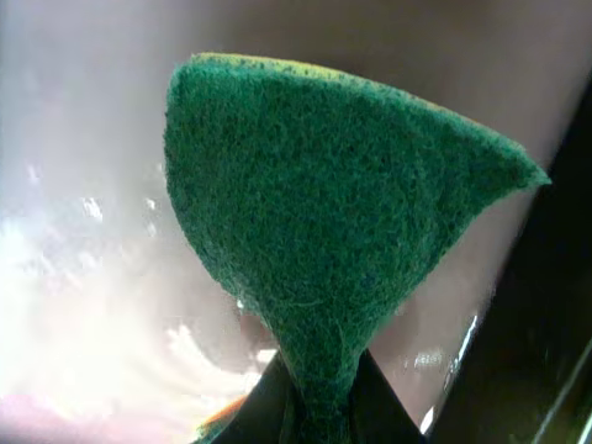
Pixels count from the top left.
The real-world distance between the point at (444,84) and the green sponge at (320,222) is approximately 0.08 m.
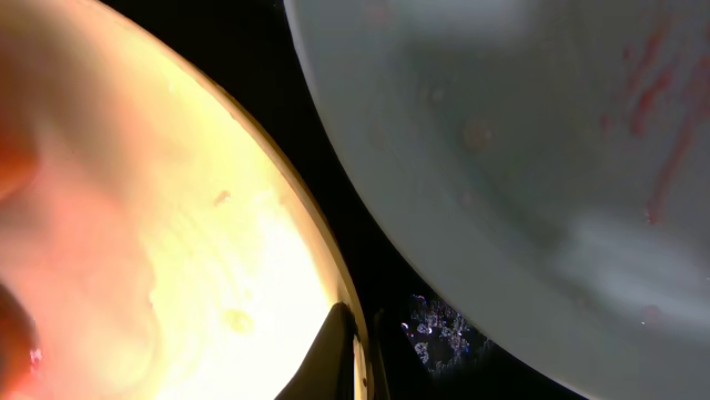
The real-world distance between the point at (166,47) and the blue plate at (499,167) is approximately 0.08 m.
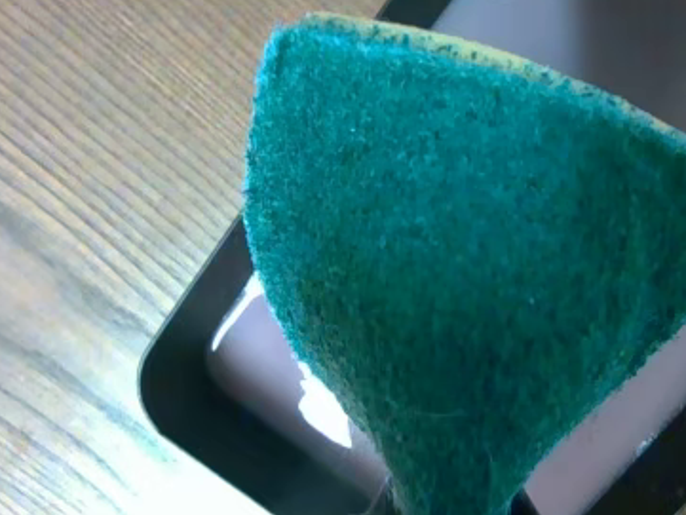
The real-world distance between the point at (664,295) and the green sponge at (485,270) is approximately 0.02 m.
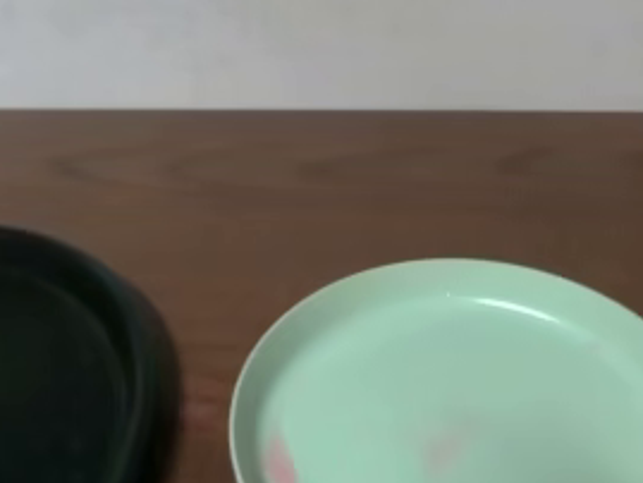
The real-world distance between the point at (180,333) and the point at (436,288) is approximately 0.13 m.
